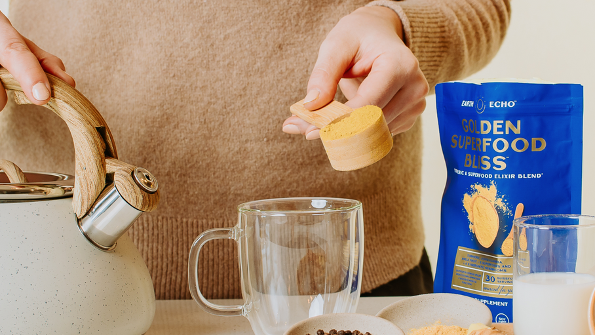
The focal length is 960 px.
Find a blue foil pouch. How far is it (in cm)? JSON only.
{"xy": [502, 177], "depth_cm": 86.3}
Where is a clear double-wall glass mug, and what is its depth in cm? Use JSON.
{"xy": [291, 262], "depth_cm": 76.5}
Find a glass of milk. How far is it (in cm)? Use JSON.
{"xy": [555, 280], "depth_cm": 74.3}
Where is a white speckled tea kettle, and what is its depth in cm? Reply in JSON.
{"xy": [13, 252], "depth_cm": 72.4}
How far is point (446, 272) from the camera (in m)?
0.91
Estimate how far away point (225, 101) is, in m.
1.04
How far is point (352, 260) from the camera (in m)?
0.78
